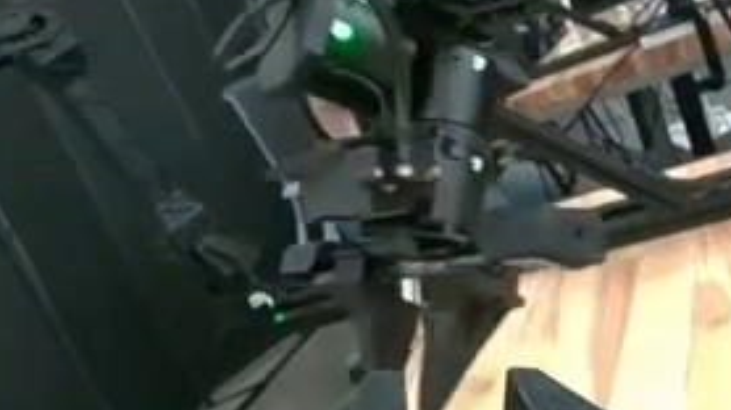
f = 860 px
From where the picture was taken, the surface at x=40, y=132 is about 291.3 centimeters away.
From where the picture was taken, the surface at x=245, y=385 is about 345.3 centimeters away.
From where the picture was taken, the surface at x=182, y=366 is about 319.6 centimeters away.
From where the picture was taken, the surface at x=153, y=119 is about 339.9 centimeters away.
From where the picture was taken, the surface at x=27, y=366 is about 261.3 centimeters away.
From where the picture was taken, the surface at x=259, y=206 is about 375.2 centimeters away.
